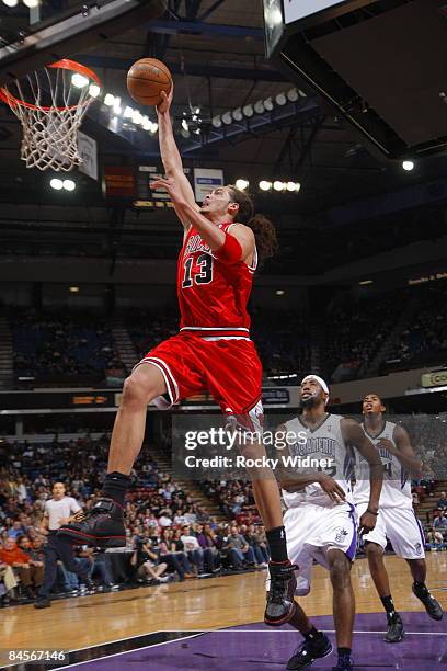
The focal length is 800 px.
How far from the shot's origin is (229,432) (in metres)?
4.42

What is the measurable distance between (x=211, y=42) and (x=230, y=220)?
1291 cm

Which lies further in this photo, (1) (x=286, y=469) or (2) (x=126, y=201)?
(2) (x=126, y=201)

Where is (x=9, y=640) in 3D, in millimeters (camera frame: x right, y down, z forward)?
(-1956, 2786, 7320)

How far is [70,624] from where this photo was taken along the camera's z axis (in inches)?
331

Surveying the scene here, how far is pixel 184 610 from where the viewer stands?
944 centimetres

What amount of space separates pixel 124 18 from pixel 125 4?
83 mm

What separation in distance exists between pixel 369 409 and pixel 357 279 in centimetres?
2308

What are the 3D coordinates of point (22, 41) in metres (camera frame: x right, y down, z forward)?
(-1.46, -2.14, 5.83)

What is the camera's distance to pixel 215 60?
56.7 feet

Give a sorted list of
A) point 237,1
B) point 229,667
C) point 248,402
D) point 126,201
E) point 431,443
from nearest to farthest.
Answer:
point 248,402, point 229,667, point 237,1, point 126,201, point 431,443

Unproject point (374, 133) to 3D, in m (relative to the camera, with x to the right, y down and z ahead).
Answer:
(1.09, -1.46, 5.80)

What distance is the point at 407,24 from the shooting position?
4.69 metres

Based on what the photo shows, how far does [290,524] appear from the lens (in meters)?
6.11

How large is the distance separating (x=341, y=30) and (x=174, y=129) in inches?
492

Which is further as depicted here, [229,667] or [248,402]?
[229,667]

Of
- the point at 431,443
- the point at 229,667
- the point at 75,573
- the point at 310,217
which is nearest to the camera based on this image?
the point at 229,667

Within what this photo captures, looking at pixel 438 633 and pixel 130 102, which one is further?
pixel 130 102

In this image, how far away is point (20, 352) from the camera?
26.4 m

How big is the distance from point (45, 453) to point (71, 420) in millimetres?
4742

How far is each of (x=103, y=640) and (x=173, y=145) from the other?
4743 millimetres

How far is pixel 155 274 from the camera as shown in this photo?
29031mm

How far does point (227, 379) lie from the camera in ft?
13.6
